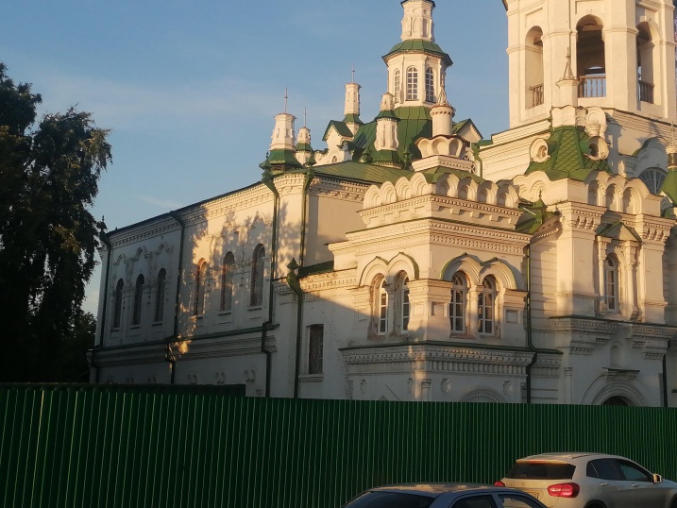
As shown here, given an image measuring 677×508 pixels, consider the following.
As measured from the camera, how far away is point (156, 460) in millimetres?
14694

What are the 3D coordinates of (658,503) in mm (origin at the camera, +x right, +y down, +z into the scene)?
(5247, 4093, 16749)

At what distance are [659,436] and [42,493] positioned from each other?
14.3 meters

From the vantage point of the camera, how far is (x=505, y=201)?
28179mm

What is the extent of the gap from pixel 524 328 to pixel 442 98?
53.2ft

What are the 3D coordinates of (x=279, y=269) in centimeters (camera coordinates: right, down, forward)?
(-185, 47, 3304)

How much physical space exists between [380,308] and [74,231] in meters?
10.5

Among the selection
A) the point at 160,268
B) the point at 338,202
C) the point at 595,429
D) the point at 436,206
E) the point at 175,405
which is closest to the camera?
the point at 175,405

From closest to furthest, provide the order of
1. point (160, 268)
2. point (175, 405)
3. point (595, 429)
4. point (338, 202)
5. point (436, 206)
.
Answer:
point (175, 405)
point (595, 429)
point (436, 206)
point (338, 202)
point (160, 268)

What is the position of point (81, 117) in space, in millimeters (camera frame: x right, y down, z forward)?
(-8175, -4409, 33633)

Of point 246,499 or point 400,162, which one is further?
point 400,162

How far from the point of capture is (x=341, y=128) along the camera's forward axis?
46.3 meters

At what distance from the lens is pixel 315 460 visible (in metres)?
16.5

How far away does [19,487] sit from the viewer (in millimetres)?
13367

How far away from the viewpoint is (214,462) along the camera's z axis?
15269 millimetres

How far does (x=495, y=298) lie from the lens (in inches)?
1082

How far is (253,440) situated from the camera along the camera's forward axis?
51.7ft

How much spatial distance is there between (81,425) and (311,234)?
19440 millimetres

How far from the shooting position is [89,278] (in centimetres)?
3352

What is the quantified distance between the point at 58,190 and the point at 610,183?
16669 millimetres

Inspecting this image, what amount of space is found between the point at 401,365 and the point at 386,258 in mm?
2905

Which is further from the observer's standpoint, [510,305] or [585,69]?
[585,69]

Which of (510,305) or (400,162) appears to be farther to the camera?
(400,162)
